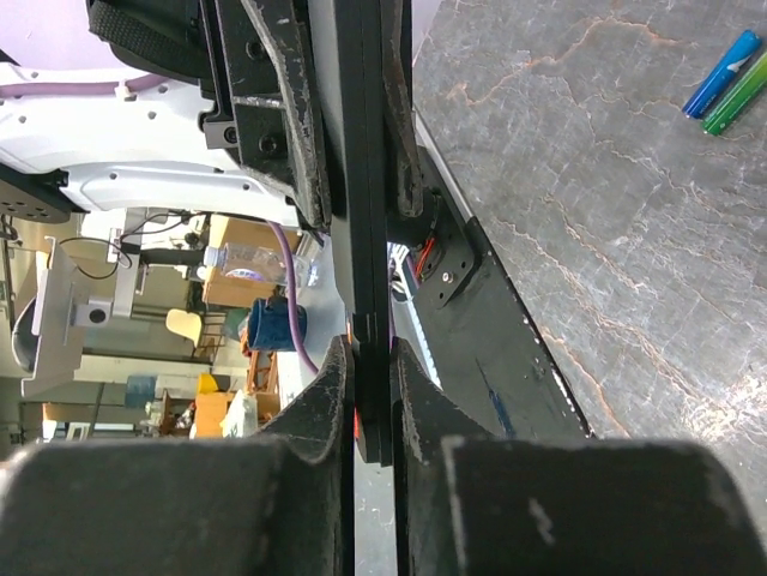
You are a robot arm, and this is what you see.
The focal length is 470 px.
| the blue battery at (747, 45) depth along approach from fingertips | 15.5 centimeters |
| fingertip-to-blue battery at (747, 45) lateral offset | right 18.4 centimeters |
